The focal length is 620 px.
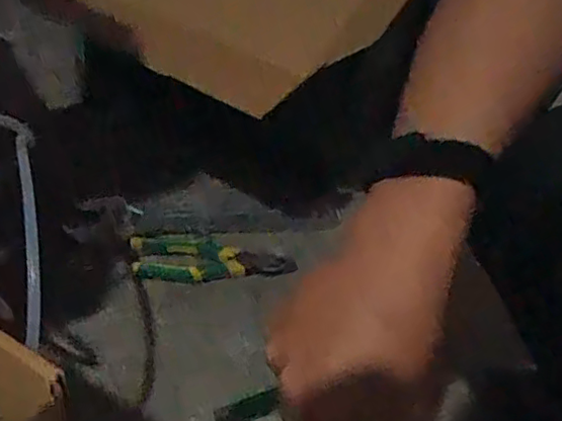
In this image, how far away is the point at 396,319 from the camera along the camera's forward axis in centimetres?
31.1

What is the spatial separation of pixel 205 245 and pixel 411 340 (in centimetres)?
48.9

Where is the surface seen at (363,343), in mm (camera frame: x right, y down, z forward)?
(40, 66, 308)

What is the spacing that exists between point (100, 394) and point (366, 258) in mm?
387

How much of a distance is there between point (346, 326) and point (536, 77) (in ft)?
0.62

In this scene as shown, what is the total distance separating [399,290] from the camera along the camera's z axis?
0.32 meters

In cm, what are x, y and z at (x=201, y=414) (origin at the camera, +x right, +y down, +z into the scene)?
(-8.0, 20.4, 60.4)

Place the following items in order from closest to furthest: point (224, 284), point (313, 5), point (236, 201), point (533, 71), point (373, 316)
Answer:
point (373, 316), point (533, 71), point (224, 284), point (236, 201), point (313, 5)

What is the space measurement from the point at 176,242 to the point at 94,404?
241 millimetres

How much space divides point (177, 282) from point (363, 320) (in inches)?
17.29

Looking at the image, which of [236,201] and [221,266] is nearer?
[221,266]

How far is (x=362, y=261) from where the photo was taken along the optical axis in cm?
32.8

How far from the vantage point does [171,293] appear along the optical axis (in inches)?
27.75

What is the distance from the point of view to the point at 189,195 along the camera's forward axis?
83.2 cm

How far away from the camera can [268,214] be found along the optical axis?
831mm

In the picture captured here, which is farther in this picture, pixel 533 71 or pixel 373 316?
pixel 533 71

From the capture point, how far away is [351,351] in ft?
1.01

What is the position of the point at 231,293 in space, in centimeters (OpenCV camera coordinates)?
(-5.9, 9.9, 72.7)

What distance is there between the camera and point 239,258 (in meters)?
0.76

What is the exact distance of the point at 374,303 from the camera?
0.32m

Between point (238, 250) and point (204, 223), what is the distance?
0.07m

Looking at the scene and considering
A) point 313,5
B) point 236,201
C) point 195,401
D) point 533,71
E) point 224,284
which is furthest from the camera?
point 313,5

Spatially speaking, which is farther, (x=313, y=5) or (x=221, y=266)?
(x=313, y=5)
